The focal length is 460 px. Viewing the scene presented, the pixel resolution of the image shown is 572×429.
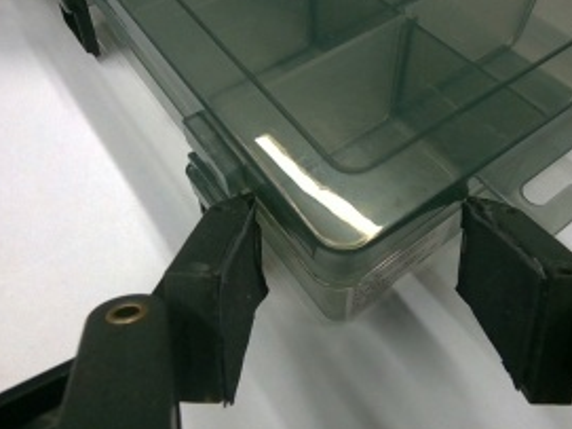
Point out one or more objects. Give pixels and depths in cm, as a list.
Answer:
- box (372, 68): 12.4 cm

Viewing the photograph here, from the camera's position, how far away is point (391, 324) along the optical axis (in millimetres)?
123

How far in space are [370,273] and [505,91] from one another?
5.5 cm

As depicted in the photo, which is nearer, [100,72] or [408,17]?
[408,17]

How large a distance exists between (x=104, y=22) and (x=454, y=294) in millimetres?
174

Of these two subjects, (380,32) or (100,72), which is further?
(100,72)

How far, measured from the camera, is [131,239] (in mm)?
143

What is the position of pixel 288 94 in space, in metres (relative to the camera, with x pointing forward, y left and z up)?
(0.115, -0.001, 0.030)

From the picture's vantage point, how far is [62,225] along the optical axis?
0.486 ft

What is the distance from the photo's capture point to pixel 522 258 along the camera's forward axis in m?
0.069

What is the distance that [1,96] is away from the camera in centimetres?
18.1

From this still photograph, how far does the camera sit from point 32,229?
148 mm

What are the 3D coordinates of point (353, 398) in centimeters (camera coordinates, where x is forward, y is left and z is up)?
(11.4, -1.7, -4.6)

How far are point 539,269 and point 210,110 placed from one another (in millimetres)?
75

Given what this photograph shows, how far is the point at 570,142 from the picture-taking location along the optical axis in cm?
10.6

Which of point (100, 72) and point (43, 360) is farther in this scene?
point (100, 72)

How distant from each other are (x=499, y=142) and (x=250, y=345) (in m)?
0.080

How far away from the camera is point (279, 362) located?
0.395 feet
